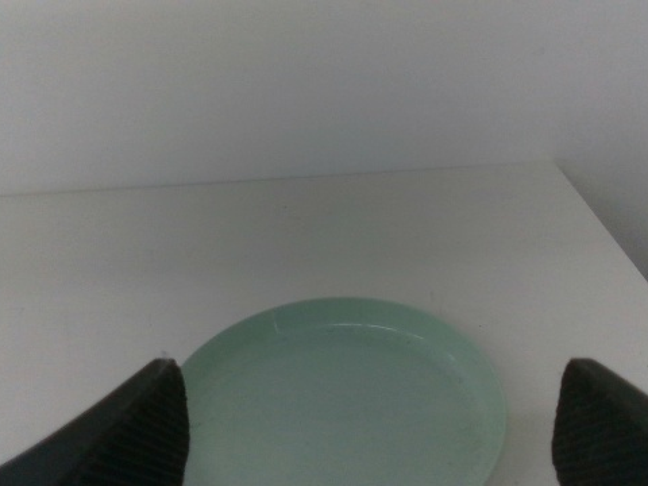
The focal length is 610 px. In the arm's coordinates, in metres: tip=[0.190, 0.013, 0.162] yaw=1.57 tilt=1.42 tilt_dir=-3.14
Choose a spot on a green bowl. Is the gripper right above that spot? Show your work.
Green bowl: pixel (346, 393)
Where the gripper would land: below the picture
Error right in the picture ≈ -0.009 m
Error up in the picture ≈ 0.187 m
Picture right, in the arm's axes = (cos(yaw), sin(yaw)) = (cos(1.57), sin(1.57)) = (0.001, 1.000)
Picture up, in the arm's axes = (-sin(yaw), cos(yaw)) = (-1.000, 0.001)
Move = error right * picture right + error up * picture up = -0.009 * (0.001, 1.000) + 0.187 * (-1.000, 0.001) = (-0.187, -0.009) m
New position = tip + move = (0.190, 0.013) + (-0.187, -0.009) = (0.003, 0.004) m
Length of the move = sqrt((-0.187)^2 + (-0.009)^2) = 0.187 m
Lined up (within 0.02 m)? 0.187 >= 0.02, so no
